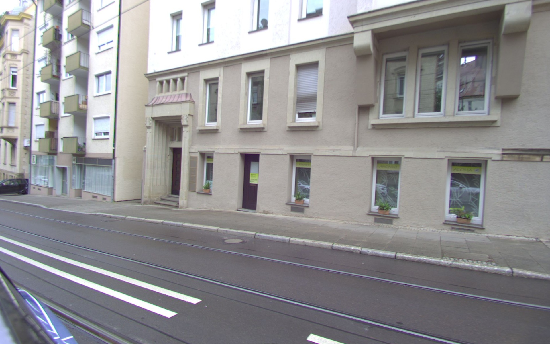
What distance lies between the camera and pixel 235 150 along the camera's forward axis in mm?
11426

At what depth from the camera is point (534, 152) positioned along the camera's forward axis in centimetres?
674

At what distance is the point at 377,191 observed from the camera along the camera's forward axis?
29.7 ft

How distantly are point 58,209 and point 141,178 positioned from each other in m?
4.76

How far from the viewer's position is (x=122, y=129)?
16.6 m

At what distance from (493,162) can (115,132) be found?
1730 cm

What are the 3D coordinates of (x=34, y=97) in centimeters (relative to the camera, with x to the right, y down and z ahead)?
(-2032, -615, 2456)

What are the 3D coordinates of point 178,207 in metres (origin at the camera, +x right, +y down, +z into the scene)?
(-4.16, 1.62, 12.96)

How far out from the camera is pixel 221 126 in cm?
1198

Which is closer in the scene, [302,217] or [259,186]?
[302,217]

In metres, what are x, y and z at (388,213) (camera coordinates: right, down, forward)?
(3.51, 1.24, 8.54)

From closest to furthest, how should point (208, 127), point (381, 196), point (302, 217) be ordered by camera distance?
point (381, 196)
point (302, 217)
point (208, 127)

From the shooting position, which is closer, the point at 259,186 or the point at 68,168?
the point at 259,186

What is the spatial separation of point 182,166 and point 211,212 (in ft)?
13.3

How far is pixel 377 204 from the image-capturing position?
363 inches

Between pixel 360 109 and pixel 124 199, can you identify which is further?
pixel 124 199

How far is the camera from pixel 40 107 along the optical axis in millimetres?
24432

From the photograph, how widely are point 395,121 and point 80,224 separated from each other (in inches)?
405

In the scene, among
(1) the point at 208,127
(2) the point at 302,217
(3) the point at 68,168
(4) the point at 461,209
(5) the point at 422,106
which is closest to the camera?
(4) the point at 461,209

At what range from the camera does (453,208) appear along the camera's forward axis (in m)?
7.70

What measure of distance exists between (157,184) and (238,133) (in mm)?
5705

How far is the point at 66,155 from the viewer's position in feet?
67.2

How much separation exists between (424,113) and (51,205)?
58.4 feet
